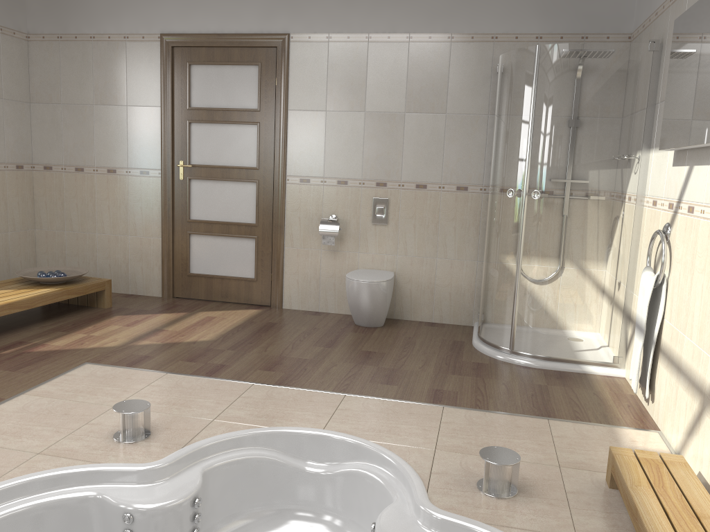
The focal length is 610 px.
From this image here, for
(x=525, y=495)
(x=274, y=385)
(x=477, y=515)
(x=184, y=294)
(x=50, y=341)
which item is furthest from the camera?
(x=184, y=294)

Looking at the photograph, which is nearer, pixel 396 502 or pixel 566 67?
pixel 396 502

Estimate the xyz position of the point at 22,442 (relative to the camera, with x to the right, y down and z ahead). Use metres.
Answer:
(-1.34, 0.71, 2.48)

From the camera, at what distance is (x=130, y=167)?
16.7 ft

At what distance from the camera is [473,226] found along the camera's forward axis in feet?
15.0

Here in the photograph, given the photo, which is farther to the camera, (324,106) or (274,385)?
(324,106)

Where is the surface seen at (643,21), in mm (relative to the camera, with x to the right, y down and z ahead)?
(1812, -1538, 3858)

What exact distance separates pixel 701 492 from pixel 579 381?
149 centimetres

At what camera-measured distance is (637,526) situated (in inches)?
75.0

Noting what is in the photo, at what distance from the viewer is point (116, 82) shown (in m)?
5.00

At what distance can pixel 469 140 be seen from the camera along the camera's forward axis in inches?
177

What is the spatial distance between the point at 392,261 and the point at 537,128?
1.58 meters

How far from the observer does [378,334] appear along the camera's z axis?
434 centimetres

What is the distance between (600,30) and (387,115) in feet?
5.11

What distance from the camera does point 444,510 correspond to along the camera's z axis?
81.9 inches

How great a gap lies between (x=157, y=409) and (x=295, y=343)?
127 cm

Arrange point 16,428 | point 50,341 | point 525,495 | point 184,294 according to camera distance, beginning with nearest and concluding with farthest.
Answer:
1. point 525,495
2. point 16,428
3. point 50,341
4. point 184,294

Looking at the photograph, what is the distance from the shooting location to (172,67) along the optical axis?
489cm

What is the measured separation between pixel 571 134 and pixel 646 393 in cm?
148

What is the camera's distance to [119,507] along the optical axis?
7.11ft

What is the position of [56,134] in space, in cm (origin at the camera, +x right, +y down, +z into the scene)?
(-252, -111, 519)

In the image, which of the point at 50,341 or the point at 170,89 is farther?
the point at 170,89

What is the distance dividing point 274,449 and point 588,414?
1.55 meters
